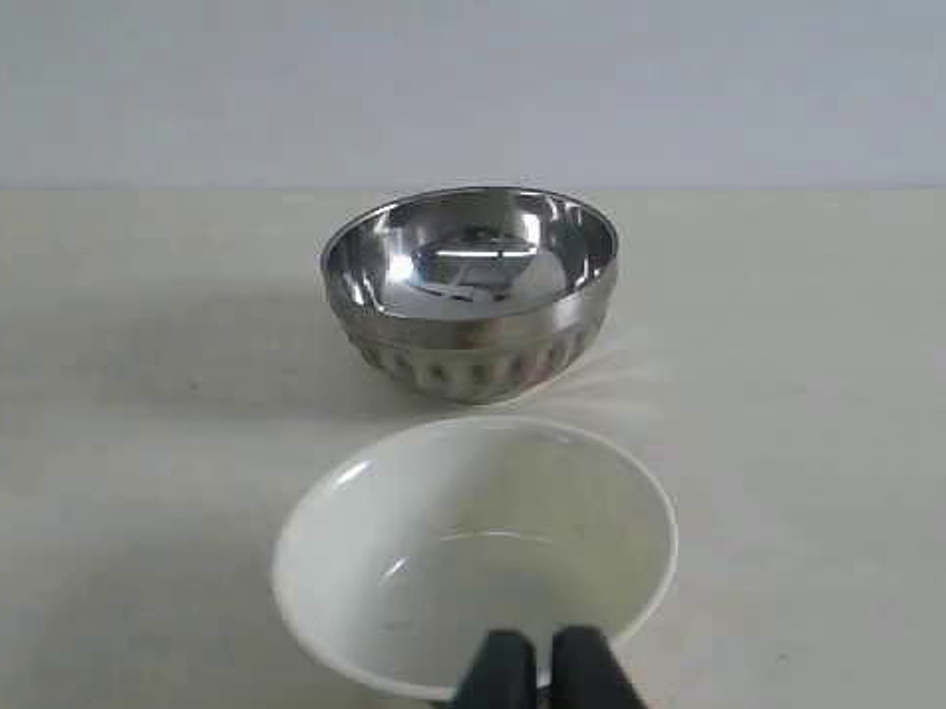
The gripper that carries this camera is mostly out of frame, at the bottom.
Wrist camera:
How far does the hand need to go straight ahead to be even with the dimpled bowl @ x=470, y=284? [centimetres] 39.1 cm.
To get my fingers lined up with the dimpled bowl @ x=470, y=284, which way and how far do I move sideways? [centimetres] Left: 3.5 cm.
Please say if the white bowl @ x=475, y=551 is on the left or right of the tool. Left.
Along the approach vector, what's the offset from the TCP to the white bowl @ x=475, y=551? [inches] 9.3 in.
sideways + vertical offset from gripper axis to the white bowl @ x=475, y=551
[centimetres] Left: 2.5 cm; down: 10.1 cm.
